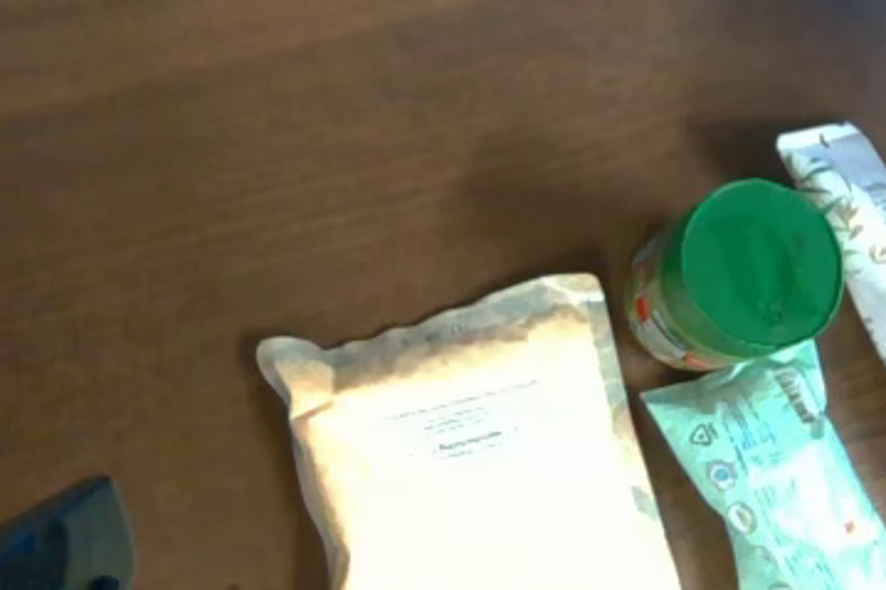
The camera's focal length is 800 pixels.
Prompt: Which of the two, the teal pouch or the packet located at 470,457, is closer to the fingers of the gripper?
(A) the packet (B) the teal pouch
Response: A

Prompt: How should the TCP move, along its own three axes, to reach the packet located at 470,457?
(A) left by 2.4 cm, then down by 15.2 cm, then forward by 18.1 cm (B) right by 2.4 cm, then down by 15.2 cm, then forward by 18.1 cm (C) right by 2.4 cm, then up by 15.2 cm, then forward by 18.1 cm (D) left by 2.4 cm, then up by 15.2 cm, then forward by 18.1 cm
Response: A

